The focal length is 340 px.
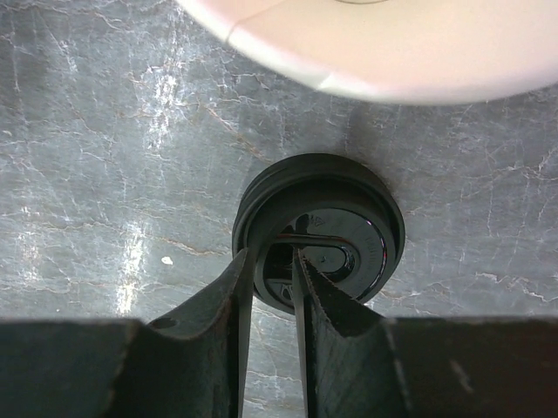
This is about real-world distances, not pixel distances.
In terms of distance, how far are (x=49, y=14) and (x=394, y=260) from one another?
0.20 metres

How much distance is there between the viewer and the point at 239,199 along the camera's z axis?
19.0cm

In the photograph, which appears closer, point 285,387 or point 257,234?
point 257,234

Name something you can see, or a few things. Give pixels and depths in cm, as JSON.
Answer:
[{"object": "round black plastic lid", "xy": [357, 209], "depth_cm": 15.4}]

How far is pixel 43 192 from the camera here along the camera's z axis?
0.20m

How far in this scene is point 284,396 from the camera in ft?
0.91

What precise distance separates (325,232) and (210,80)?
3.53 inches

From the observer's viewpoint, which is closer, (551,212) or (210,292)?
(210,292)

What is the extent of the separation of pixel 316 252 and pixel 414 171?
0.07 metres

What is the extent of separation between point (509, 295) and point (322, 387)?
18.4 cm

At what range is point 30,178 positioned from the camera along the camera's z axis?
0.20 metres

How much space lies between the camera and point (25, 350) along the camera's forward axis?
0.107ft

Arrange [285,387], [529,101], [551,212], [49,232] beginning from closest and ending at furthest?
[529,101]
[551,212]
[49,232]
[285,387]

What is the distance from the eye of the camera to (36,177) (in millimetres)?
197

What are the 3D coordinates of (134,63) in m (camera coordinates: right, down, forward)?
(-0.067, -0.069, 0.159)

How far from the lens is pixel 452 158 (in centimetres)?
16.6

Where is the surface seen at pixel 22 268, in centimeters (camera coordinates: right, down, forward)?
(-17.9, 4.1, 23.6)

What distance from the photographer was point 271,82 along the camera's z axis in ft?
0.52
